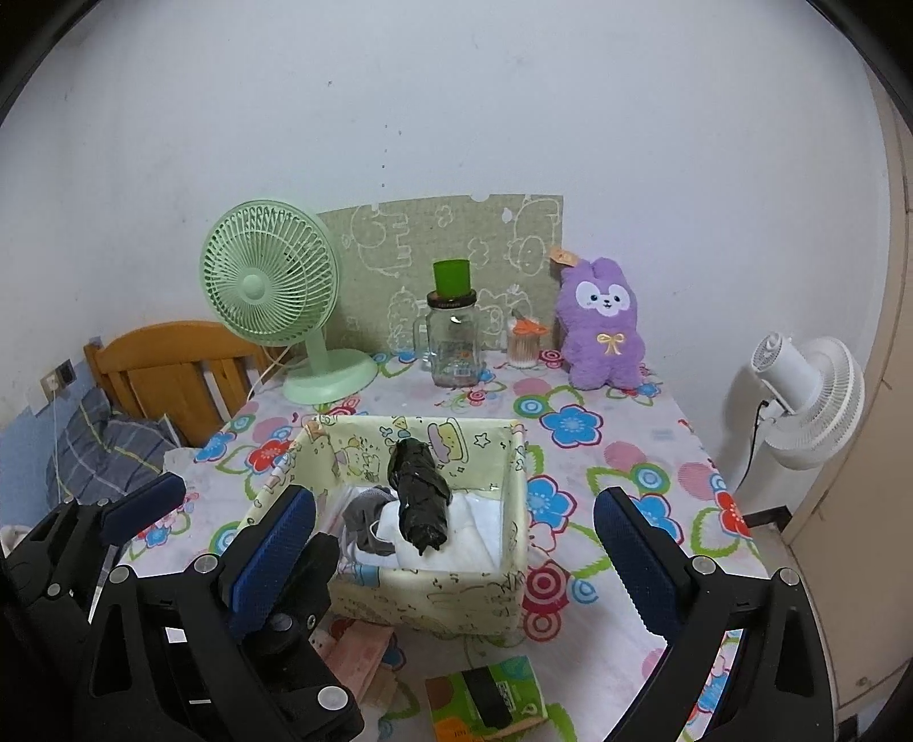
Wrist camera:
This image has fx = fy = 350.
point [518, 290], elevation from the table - 4 inches
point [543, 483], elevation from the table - 0 inches
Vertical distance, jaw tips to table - 7 inches
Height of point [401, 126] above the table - 16 inches
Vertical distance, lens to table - 11 inches
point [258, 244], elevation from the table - 10 inches
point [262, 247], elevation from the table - 10 inches
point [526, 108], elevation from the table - 17 inches
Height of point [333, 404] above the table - 0 inches
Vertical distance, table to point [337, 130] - 17 inches
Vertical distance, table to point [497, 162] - 13 inches
